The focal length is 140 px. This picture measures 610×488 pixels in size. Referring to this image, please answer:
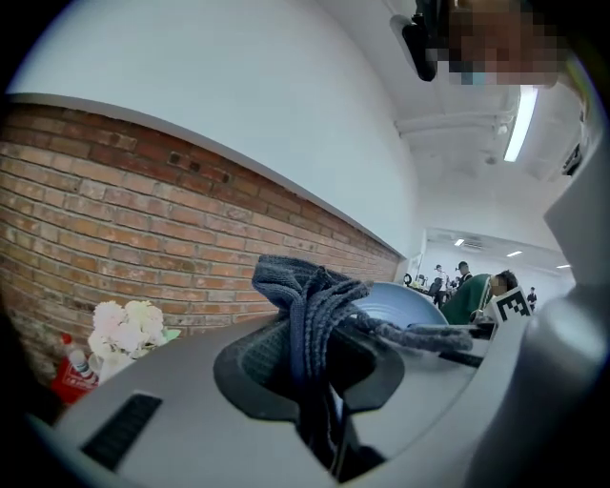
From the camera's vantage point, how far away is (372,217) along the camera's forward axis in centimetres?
107.6

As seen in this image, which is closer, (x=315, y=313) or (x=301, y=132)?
(x=315, y=313)

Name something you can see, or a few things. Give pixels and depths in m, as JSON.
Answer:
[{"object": "cloth", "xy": [309, 314], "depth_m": 0.089}, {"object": "plate", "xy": [405, 303], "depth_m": 0.199}]

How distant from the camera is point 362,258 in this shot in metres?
1.403

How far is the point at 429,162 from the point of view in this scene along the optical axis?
2165mm

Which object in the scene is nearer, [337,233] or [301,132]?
[301,132]

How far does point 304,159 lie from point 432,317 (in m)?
0.634

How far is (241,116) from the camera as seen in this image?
34.8 cm

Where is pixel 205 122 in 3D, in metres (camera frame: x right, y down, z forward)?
(-0.283, -0.341, 0.289)

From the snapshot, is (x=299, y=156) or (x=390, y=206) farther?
(x=390, y=206)

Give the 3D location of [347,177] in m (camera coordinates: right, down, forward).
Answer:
(0.241, -0.372, 0.771)

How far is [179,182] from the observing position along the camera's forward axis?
0.384 m

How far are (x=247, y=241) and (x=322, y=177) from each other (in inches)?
17.64

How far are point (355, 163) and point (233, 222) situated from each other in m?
0.766

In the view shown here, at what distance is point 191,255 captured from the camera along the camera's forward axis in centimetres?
45.3

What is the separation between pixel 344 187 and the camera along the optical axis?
0.768 metres

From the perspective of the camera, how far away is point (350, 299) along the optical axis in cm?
9.7

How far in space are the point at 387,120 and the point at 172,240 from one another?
2.062 meters
